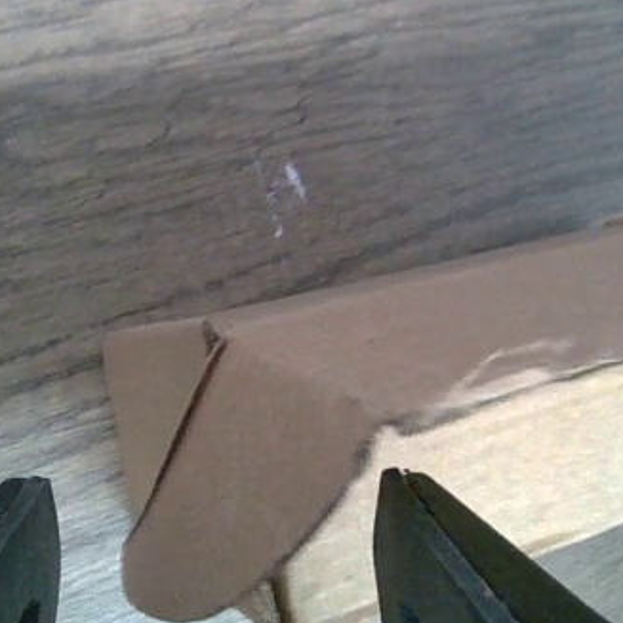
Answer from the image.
[request] How far is the box at [576, 460] beyond where the jaws currently end, along the gripper axis?
[reply] 0.032 m
[request] aligned with the box at [576, 460] within 0.037 m? Write 1 for yes and 0 for no.
[reply] 0
